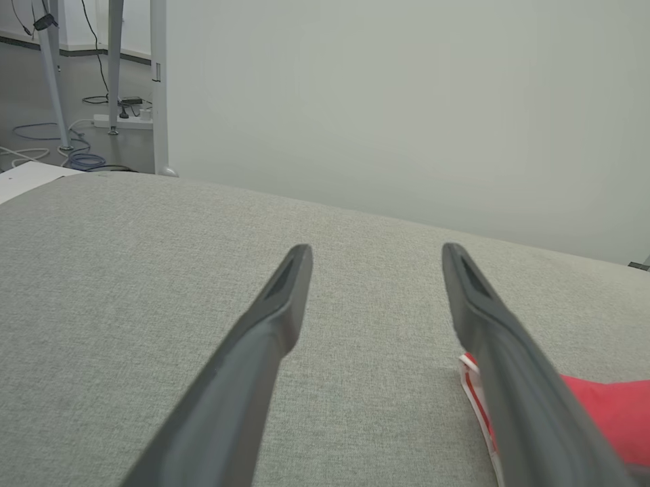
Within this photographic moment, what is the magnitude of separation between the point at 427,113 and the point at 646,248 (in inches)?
26.33

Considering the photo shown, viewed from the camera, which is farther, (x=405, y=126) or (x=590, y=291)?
(x=405, y=126)

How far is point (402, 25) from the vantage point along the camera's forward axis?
55.9cm

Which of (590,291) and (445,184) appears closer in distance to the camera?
(590,291)

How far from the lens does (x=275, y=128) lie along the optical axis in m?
0.69

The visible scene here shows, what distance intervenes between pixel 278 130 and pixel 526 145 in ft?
1.70

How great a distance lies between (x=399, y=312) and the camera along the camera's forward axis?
1.037 feet

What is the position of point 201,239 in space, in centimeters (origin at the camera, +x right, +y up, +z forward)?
(-13.0, 0.5, 36.7)

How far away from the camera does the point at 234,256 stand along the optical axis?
35.1 centimetres

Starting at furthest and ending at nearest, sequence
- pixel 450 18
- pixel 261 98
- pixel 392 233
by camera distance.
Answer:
pixel 261 98
pixel 450 18
pixel 392 233

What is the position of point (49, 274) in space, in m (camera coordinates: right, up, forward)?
(-0.229, -0.026, 0.295)

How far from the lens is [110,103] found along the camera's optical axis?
1.42 metres

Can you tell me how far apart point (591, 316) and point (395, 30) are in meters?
0.55

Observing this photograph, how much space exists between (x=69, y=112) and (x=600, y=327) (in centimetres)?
211.1

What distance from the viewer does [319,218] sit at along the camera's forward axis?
459 millimetres

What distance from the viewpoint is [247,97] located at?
0.66 m

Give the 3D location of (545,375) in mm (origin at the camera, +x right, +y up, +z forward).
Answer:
(42, -26, 59)

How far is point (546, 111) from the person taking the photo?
599 millimetres

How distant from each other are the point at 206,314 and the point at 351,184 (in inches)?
20.34

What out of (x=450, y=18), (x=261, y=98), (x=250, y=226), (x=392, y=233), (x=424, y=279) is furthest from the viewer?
(x=261, y=98)

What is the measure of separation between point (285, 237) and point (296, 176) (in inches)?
14.82

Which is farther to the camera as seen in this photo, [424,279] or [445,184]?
[445,184]

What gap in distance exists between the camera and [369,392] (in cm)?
24.7
